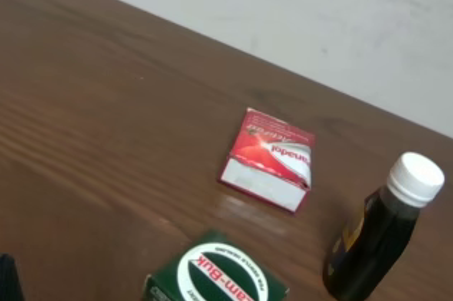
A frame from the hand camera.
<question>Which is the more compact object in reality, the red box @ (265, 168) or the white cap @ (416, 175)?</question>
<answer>The white cap.</answer>
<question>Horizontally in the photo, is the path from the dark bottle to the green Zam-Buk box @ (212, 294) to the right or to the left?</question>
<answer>Left.</answer>
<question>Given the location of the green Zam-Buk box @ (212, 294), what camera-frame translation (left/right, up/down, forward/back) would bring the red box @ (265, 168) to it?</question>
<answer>Left by 3.7cm; down by 5.7cm; back by 10.9cm.</answer>
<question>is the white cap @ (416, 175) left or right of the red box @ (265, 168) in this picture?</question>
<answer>Right.</answer>
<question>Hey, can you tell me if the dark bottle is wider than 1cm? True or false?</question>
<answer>True.</answer>
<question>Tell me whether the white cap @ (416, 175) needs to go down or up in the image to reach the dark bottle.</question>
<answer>Down.</answer>
